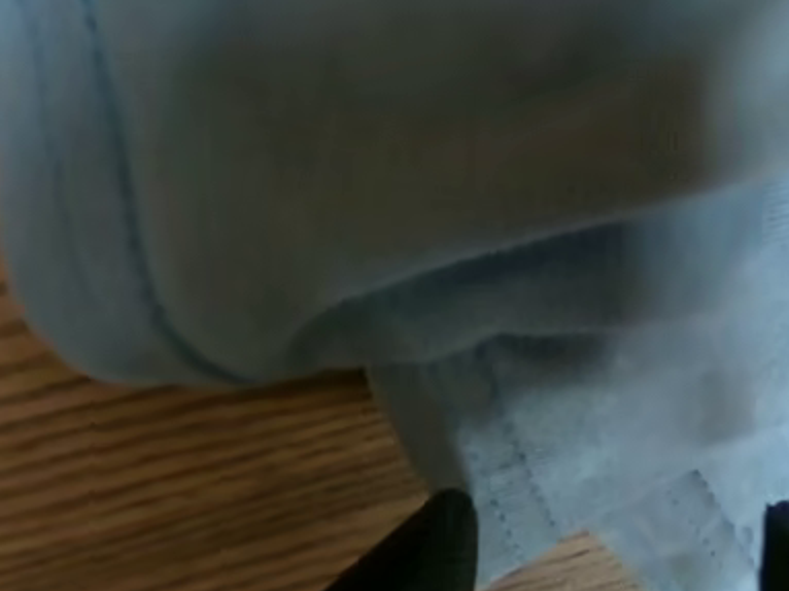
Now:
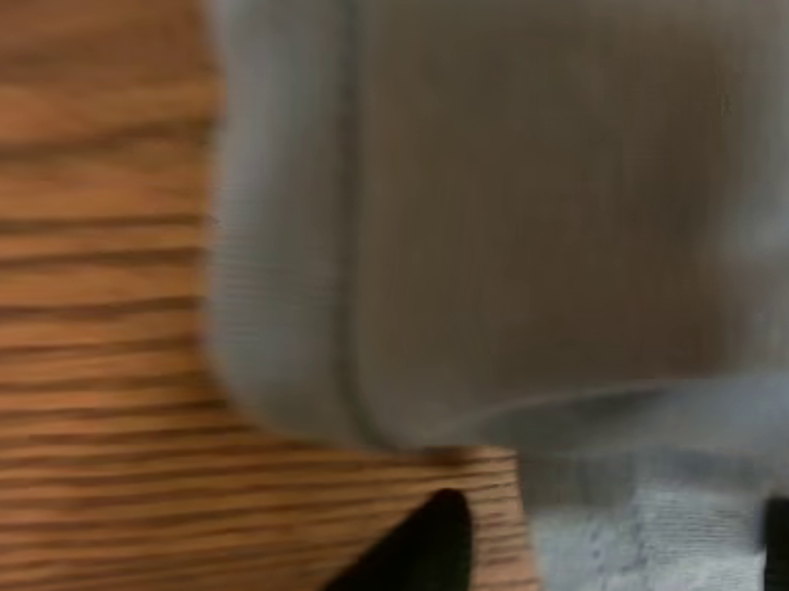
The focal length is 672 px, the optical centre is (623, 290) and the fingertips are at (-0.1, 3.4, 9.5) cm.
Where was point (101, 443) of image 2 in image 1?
out of view
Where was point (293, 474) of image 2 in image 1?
[182, 439]
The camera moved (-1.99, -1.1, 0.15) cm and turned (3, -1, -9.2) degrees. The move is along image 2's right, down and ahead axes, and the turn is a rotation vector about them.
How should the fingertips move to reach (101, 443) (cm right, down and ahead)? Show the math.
Same point in image 1: out of view, so can't triangulate
Depth ≈ 10.0 cm
Right of the camera = (x - centre x) × depth / focal length = (101 - 623) × 10.0 / 672 = -7.8 cm
Down from the camera = (y - centre y) × depth / focal length = (443 - 290) × 10.0 / 672 = 2.3 cm
From the fingertips = (right, down, depth) - fingertips = (-7.8, 2.3, 10.0) - (-0.1, 3.4, 9.5) = (-7.7, -1.1, 0.5) cm
Would the fingertips close on that exact spot? no
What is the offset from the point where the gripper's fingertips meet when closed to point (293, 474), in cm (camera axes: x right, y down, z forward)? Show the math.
Same point in image 1: (182, 439)
Lens distortion: small
Without the rotation = (182, 439) rotated by (-3, 1, 9.2) degrees = (173, 402)
Parallax in x = 173 - 293 = -120 px
Pixels from centre = 173 - 623 = -450 px
Depth = (focal length × move right - pixels from centre × move ahead) / parallax = (672 × (-1.99) - (-450) × 0.15) / (-120) = (-1337.28 - (-67.5)) / (-120) = -1269.78 / (-120) = 10.6 cm
Right of the camera = (x - centre x) × depth / focal length = (293 - 623) × 10.6 / 672 = -5.2 cm
Down from the camera = (y - centre y) × depth / focal length = (474 - 290) × 10.6 / 672 = 2.9 cm
From the fingertips = (right, down, depth) - fingertips = (-5.2, 2.9, 10.6) - (-0.1, 3.4, 9.5) = (-5.1, -0.5, 1.1) cm
Would the fingertips close on that exact spot? no
